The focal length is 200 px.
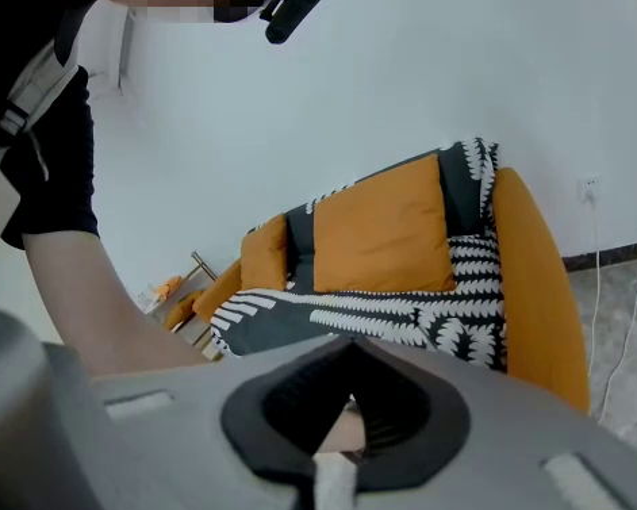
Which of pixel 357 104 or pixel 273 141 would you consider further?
pixel 273 141

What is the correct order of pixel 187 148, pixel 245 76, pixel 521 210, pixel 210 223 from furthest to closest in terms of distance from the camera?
pixel 210 223 → pixel 187 148 → pixel 245 76 → pixel 521 210

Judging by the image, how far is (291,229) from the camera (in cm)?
101.6

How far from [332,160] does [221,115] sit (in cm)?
67.1

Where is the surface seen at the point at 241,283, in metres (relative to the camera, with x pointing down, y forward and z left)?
(0.181, 1.290, 0.486)

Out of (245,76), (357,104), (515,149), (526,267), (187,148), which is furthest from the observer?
(187,148)

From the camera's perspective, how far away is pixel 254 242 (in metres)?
1.145

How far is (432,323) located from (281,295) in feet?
2.111

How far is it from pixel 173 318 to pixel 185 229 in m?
0.864

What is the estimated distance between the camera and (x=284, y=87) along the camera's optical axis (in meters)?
0.634

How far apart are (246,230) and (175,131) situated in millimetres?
880

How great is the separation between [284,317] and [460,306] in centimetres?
58.7

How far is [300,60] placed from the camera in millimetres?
538

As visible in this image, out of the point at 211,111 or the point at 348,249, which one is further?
the point at 211,111

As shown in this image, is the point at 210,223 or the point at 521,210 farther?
the point at 210,223

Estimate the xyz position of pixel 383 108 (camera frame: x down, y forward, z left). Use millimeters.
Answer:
(-450, 518, -187)

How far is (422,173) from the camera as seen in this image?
484 millimetres

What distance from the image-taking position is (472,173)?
437mm

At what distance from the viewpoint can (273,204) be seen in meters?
1.060

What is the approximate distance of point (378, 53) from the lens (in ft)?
1.357

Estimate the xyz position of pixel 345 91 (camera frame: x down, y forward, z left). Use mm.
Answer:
(-526, 541, -70)

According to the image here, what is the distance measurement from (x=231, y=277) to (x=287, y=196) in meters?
0.649

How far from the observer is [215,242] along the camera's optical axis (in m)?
1.705
